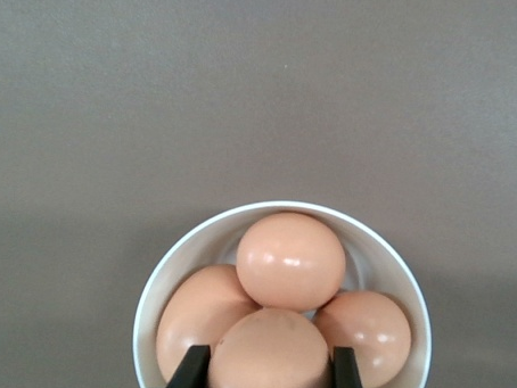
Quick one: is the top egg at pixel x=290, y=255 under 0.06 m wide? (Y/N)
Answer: Y.
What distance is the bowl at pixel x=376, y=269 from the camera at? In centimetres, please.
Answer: 18.8 cm from the camera.
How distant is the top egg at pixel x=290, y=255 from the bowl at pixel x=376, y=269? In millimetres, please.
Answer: Around 44 mm.
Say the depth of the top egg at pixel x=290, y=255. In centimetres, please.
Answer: Maybe 16.4 cm.
